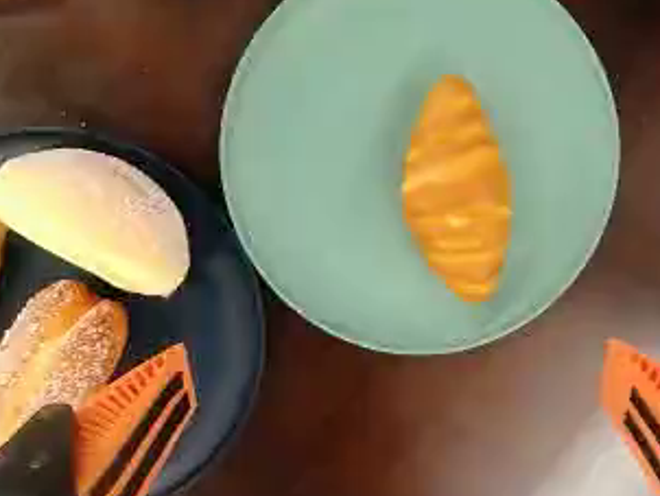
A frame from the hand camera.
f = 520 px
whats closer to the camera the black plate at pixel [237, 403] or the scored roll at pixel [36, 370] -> The scored roll is nearer the lens.
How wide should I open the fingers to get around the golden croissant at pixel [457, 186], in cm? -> I'd say 6.6 centimetres.
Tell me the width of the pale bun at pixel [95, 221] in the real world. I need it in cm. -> Roughly 6.3 centimetres.
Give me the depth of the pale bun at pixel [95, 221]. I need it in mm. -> Somewhere near 283 millimetres.
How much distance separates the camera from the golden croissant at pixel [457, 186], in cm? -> Close to 31.7 centimetres.
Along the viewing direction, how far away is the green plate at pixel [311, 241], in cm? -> It's 33.6 centimetres away.
